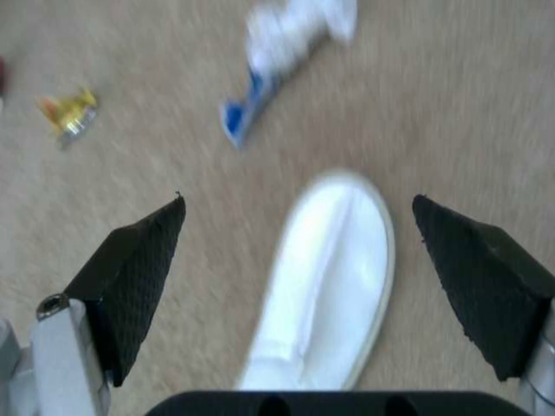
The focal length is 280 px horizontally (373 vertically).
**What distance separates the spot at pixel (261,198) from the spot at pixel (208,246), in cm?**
7.7 cm

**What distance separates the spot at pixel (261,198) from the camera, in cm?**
31.2 cm

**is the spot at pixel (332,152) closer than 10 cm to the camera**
no

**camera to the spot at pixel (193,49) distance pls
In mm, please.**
405 mm

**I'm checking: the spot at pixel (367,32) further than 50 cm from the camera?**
no

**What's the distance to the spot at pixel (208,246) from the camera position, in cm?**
32.6 cm

